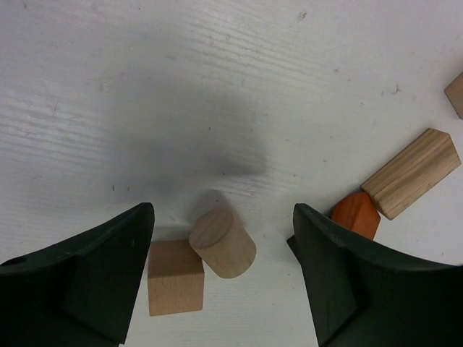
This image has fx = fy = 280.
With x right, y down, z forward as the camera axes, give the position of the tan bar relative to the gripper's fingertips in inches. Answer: [4.7, -1.0, 1.2]
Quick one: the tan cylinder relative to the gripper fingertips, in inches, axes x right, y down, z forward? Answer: [0.1, 0.4, 0.1]
